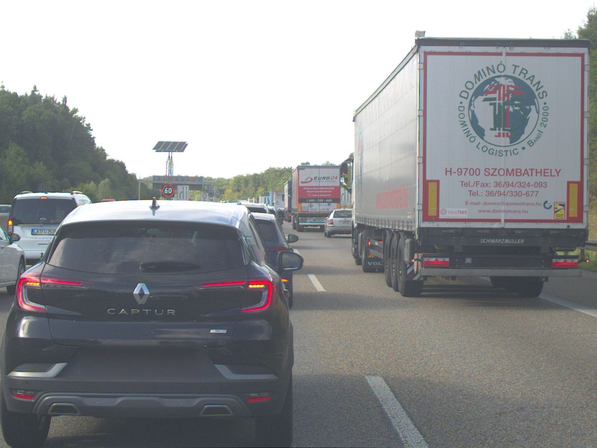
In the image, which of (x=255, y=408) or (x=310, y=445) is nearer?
(x=255, y=408)

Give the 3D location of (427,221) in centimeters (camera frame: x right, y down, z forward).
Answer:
(189, -4, 1875)

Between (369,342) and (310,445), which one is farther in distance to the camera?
(369,342)

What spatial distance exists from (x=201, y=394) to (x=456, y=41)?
488 inches

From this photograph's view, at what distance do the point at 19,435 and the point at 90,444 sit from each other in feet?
1.56

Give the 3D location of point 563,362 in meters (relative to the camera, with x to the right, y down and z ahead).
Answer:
(2.67, 1.38, 12.92)

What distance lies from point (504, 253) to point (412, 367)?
8.99 metres

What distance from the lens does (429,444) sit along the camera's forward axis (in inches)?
328

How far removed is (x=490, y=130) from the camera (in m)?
18.7

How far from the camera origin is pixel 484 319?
17.8m

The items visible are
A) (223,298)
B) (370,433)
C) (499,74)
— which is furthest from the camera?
(499,74)

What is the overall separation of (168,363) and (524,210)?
482 inches

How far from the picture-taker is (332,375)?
11662 mm

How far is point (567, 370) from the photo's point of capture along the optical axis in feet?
40.2

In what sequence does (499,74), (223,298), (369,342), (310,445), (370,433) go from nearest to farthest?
(223,298)
(310,445)
(370,433)
(369,342)
(499,74)

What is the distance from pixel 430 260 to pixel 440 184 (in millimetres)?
1373

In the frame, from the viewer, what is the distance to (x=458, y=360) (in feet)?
42.9

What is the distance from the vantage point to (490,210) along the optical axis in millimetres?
18761

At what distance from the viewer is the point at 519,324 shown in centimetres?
1701

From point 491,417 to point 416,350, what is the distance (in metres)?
4.32

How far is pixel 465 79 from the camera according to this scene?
18.7 meters

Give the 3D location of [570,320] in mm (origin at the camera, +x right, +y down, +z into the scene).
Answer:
(3735, 1319, 17646)

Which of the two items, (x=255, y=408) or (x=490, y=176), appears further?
(x=490, y=176)
